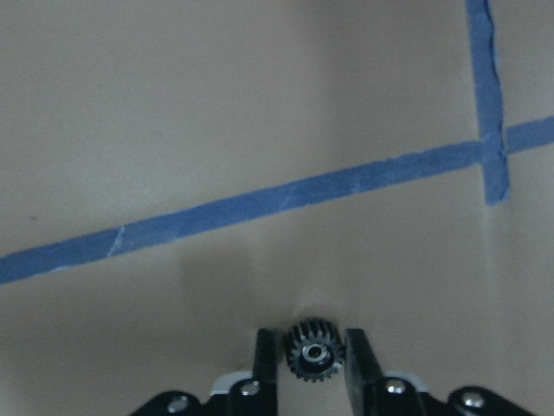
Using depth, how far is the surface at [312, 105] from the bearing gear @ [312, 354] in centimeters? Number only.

9.3

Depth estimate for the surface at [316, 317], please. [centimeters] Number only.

15.7

